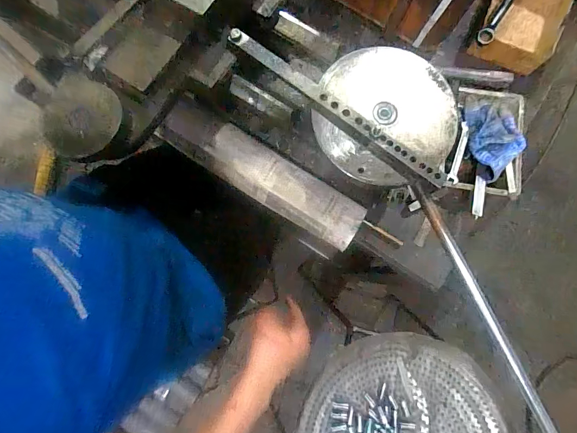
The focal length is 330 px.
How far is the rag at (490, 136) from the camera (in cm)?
52.9
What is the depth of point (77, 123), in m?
0.397
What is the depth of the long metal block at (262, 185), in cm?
54.5
